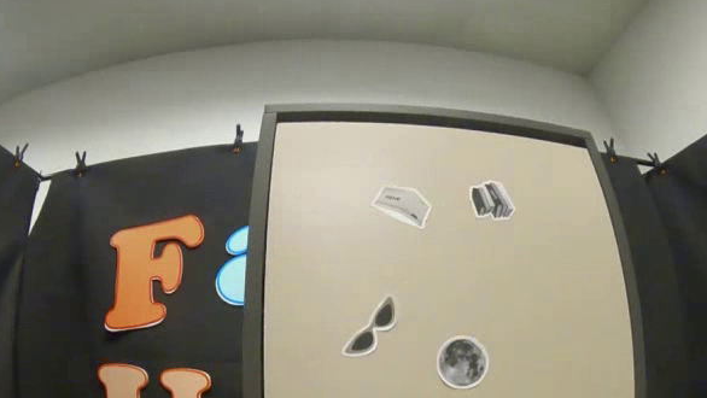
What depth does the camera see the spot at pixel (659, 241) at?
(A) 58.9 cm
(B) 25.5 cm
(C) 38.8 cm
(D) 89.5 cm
D
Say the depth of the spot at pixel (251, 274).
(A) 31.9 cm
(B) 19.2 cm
A
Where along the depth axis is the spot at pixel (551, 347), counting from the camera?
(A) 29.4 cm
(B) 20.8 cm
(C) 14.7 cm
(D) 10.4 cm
A
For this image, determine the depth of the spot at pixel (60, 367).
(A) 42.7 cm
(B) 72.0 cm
B
